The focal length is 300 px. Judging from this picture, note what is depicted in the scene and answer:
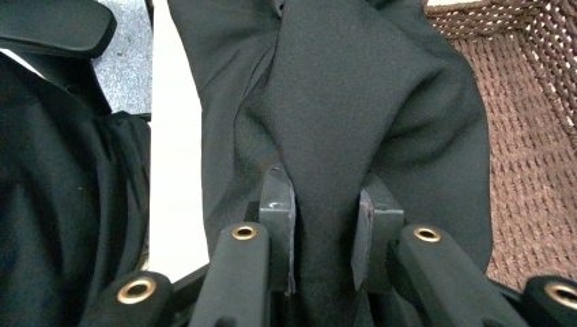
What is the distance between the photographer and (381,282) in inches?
3.12

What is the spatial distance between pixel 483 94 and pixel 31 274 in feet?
1.810

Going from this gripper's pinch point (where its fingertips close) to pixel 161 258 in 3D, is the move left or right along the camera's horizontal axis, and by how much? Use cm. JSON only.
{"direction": "left", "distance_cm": 13.8}

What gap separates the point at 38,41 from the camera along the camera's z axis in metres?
0.384

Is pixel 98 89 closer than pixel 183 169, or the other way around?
pixel 183 169

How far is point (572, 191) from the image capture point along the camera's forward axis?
0.333 m

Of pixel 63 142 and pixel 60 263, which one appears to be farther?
pixel 63 142

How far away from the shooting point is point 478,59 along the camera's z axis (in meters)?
0.397

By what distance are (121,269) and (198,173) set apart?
0.483ft

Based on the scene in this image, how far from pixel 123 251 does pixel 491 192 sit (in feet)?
1.423

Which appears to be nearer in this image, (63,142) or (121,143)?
(63,142)

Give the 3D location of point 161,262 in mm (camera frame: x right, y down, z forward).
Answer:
(-128, 100, 298)

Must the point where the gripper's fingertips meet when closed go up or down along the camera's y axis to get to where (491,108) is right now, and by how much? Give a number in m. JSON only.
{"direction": "up", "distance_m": 0.076}

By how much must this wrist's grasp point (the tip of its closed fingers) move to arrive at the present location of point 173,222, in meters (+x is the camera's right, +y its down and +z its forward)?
(-0.130, 0.056, 0.200)

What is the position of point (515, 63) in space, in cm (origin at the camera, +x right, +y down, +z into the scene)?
(30.6, -13.5, 39.5)

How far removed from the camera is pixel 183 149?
0.343 metres

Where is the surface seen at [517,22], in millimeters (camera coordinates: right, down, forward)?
(304, -186, 389)

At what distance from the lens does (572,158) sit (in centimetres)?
34.7

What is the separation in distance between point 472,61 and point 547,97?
10.1 cm

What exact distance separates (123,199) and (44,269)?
0.338ft

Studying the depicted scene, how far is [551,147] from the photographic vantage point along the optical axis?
35.3cm

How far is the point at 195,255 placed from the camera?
0.301 m

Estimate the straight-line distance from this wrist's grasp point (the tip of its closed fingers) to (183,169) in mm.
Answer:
255

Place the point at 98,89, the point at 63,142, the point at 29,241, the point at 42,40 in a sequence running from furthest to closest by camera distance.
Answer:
the point at 98,89 > the point at 42,40 > the point at 63,142 > the point at 29,241

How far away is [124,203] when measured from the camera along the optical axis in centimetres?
37.1

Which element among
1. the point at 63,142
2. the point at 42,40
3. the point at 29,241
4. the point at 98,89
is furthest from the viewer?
the point at 98,89
